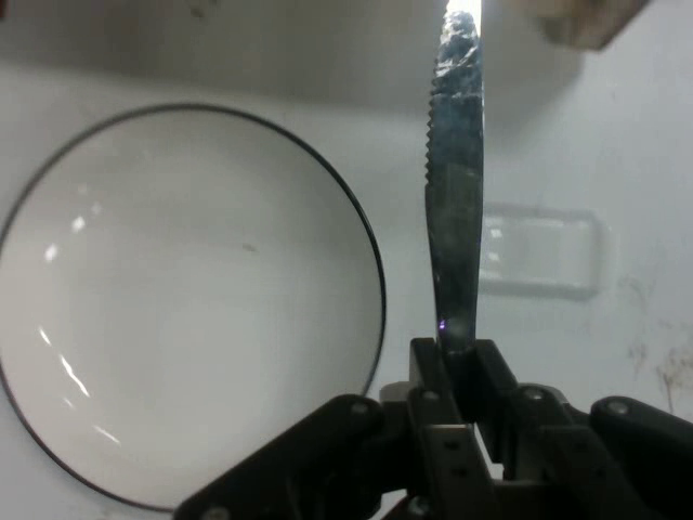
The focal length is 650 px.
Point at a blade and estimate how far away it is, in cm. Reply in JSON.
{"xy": [456, 134], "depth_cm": 16.9}
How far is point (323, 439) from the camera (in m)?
0.12
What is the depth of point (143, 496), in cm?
29.8
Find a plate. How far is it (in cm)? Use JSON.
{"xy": [193, 282], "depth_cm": 31.9}
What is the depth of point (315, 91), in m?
0.32
